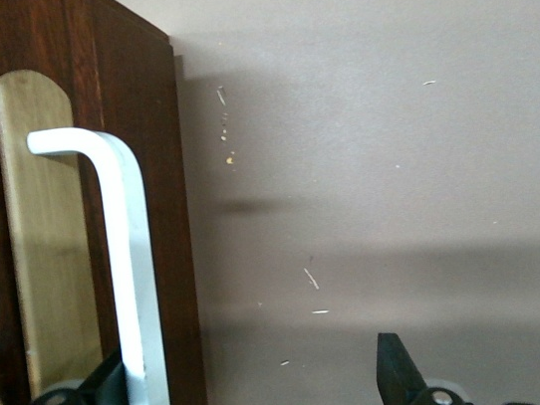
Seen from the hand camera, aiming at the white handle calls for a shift up.
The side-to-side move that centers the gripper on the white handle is 1.8in to the left.
